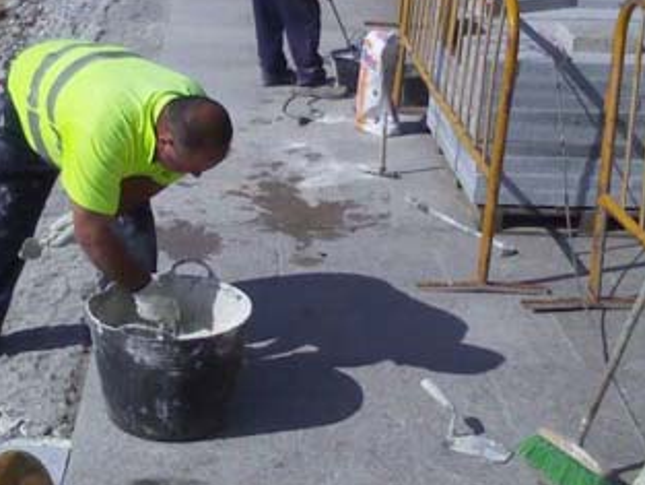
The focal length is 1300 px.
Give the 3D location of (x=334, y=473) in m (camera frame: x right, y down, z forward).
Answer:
(0.04, 0.74, 4.21)

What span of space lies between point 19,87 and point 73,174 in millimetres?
650

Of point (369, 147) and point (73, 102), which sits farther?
point (369, 147)

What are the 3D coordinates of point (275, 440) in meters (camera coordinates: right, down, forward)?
(-0.16, 0.66, 4.39)

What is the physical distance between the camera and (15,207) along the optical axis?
4804 mm

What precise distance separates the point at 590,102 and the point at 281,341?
2.06m

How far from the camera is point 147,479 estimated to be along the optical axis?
413 centimetres

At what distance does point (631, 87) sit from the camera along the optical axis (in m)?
6.19

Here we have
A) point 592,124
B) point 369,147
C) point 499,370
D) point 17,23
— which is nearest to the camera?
point 499,370

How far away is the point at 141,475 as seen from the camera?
4143mm

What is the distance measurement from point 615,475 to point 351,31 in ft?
22.9

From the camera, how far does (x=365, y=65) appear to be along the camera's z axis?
7.76 meters

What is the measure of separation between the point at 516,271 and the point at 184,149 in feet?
7.89

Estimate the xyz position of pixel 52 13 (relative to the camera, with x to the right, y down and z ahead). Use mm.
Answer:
(-2870, -2433, 13534)

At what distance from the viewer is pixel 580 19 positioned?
22.3 feet

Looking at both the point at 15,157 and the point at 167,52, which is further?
the point at 167,52

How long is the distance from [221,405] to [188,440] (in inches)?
6.3

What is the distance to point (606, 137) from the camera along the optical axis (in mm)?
5311

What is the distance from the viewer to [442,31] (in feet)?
22.8

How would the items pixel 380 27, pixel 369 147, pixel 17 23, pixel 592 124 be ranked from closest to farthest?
pixel 592 124 → pixel 369 147 → pixel 380 27 → pixel 17 23

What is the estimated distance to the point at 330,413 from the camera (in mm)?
4563

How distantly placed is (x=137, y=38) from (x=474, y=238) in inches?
194

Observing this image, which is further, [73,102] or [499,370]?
[499,370]
